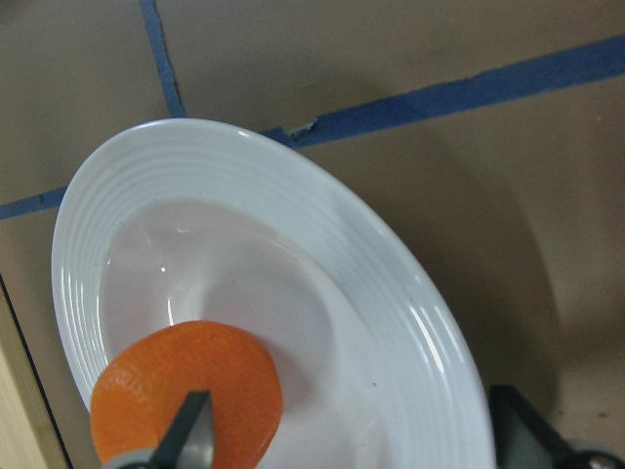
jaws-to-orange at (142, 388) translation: 3 inches to the left, 0 inches up, 0 inches forward
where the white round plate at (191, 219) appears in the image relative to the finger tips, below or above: above
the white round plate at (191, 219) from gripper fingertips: 4 inches
